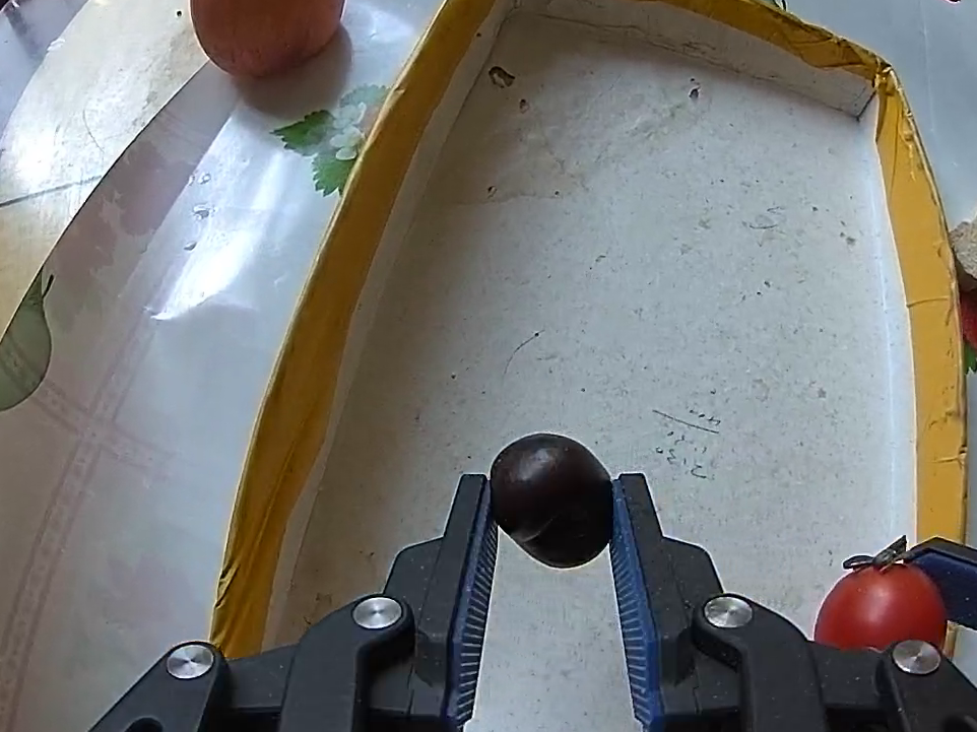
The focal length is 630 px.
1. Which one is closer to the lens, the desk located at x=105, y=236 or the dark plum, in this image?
The dark plum
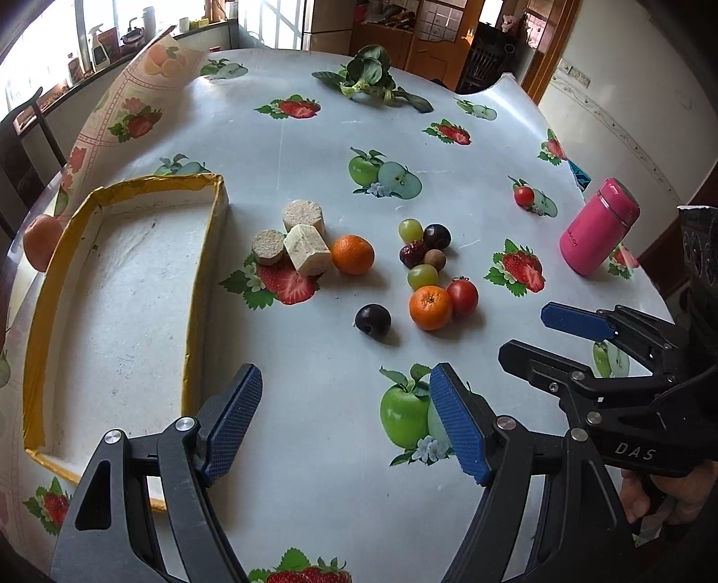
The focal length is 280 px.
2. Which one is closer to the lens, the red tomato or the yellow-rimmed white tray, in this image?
The yellow-rimmed white tray
